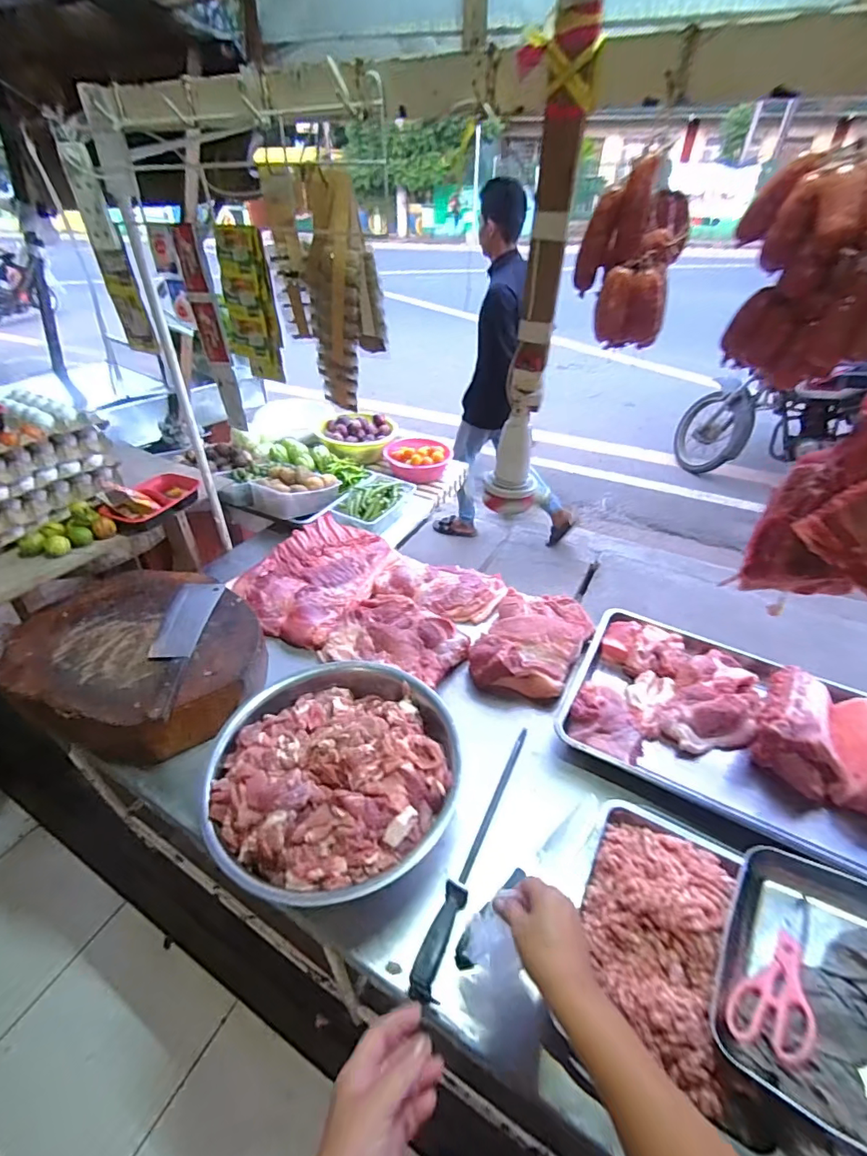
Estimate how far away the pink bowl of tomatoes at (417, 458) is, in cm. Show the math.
Edge pixels: (383, 458), (450, 458)
Real span ≈ 23.4 cm
Span in the image = 450 - 383 = 67 px
Focal length ≈ 490 px
Depth = focal length · real span / span in the image = 490 · 23.4 / 67 = 171.1 cm
